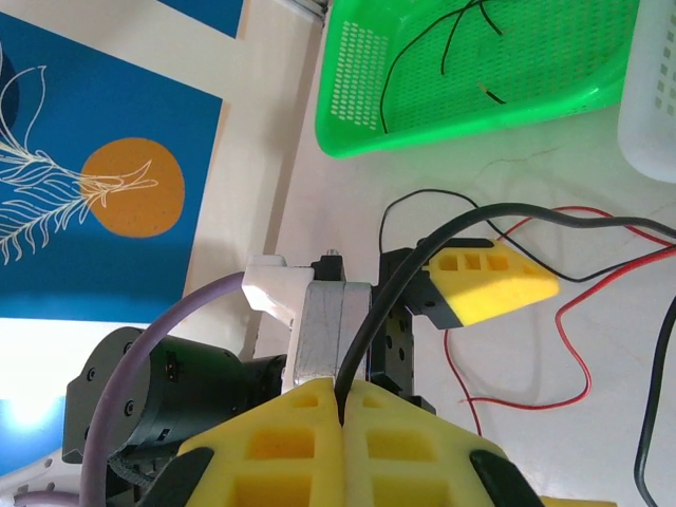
[request] Quick one: depth of point <378, 415>? Use a full sentence.
[reply] Looking through the camera, point <378, 415> is about 7.4 centimetres away.
[request] Distance of point <50, 38> from the lens? Use a full sentence.
[reply] The photo places point <50, 38> at a depth of 57.4 centimetres.
[request] Say the depth of point <502, 427>. Use a full sentence.
[reply] Along the camera's viewing axis, point <502, 427> is 39.1 centimetres out.
